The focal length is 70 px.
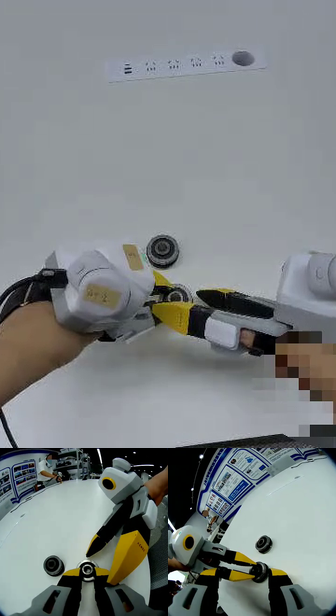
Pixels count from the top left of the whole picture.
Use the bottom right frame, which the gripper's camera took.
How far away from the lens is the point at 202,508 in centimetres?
319.6

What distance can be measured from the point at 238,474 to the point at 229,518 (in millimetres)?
2165

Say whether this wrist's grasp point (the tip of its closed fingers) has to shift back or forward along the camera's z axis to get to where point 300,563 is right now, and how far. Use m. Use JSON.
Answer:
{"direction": "back", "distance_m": 0.025}

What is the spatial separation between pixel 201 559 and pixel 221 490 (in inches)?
109.95

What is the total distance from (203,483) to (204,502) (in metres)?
1.055

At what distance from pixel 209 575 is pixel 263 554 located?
13.3 centimetres

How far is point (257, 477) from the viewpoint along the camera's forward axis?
1694 mm

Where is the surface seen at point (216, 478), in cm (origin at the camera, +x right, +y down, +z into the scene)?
(-114.6, -186.2, 180.8)

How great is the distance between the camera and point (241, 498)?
95.14 inches

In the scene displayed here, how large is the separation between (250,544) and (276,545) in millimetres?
104

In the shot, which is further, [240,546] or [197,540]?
[240,546]

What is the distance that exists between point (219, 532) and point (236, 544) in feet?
6.057

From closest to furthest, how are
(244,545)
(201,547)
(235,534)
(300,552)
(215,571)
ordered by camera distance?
(215,571) → (300,552) → (201,547) → (244,545) → (235,534)

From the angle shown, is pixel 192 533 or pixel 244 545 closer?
pixel 192 533

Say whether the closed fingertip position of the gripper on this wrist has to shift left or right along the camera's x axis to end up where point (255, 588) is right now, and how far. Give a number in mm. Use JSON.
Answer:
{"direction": "right", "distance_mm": 20}

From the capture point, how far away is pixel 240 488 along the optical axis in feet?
6.854

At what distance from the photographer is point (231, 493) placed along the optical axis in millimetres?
2278

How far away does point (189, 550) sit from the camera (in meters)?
0.092

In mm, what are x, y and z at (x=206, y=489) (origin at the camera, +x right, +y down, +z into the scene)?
(-1761, -1774, 2205)

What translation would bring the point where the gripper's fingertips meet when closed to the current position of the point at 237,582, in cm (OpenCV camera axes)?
(-2.5, 7.3, 4.5)

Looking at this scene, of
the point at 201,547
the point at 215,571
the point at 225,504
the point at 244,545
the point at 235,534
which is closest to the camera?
the point at 215,571

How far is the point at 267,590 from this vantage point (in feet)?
0.342

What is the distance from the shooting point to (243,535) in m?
0.323

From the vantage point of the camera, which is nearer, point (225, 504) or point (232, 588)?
point (232, 588)

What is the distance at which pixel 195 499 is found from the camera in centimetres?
267.9

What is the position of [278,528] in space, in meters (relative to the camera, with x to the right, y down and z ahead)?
(0.072, -0.010, 0.193)

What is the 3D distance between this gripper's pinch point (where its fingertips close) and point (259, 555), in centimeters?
6.9
